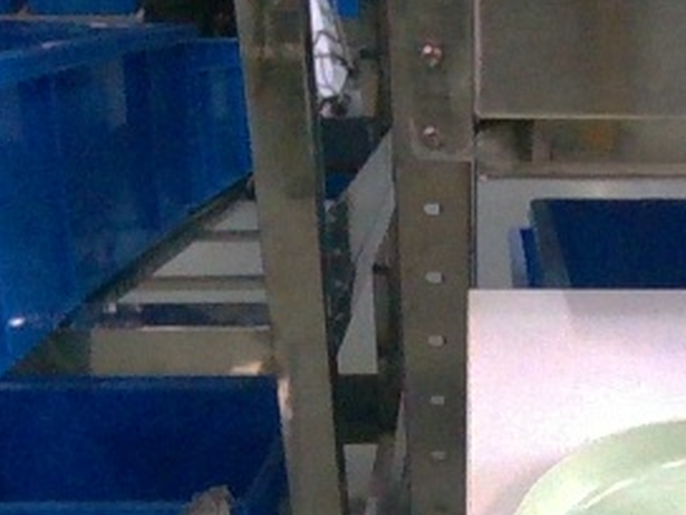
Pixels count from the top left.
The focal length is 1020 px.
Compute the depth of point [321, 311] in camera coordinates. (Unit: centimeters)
67.0 centimeters
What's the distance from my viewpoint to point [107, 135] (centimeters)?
76.0 centimeters
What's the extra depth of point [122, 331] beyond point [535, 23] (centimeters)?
21.2 centimeters
